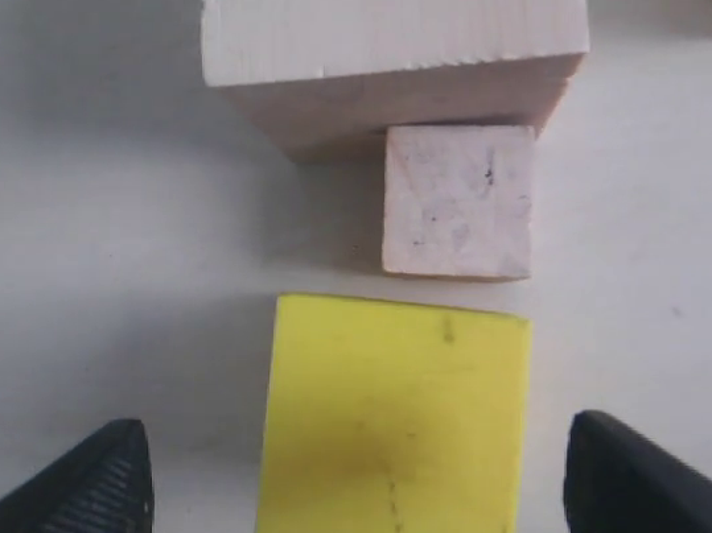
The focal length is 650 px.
Q1. Which direction, right or left, gets the tiny cube near (456, 181) over to the large cube near (328, 69)?
A1. left

Q2. To line the gripper up with the yellow cube near (398, 399) along the image's horizontal axis, should it move left or right?
A2. right

Q3. With respect to the yellow cube near (398, 399), does the large cube near (328, 69) appear down or up in the frame?
A3. up

Q4. In the frame, which way do you look from the tiny cube near (456, 181) to find the yellow cube near (398, 399): down or up?
A4. down

